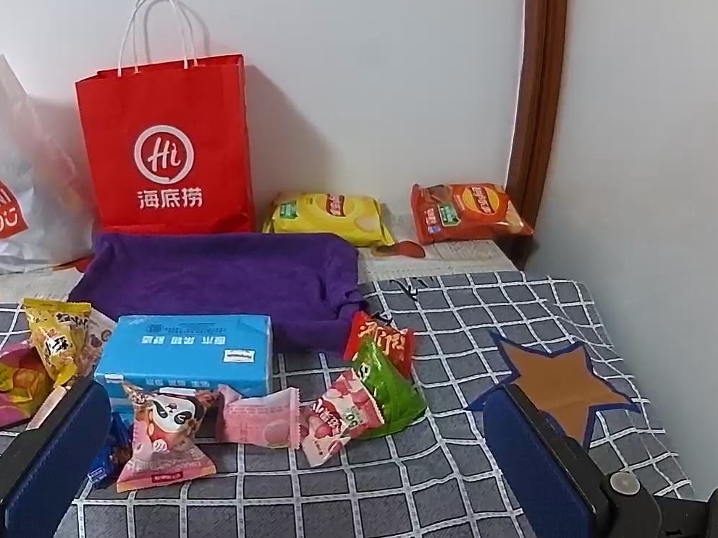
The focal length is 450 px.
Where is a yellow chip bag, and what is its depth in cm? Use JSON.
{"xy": [350, 218], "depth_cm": 66.0}
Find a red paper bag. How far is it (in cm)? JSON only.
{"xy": [165, 129], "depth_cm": 55.7}
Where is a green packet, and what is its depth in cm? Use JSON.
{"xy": [394, 393], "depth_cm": 35.2}
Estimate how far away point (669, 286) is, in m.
0.393
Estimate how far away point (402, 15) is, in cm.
58.6
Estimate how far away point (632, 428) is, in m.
0.317
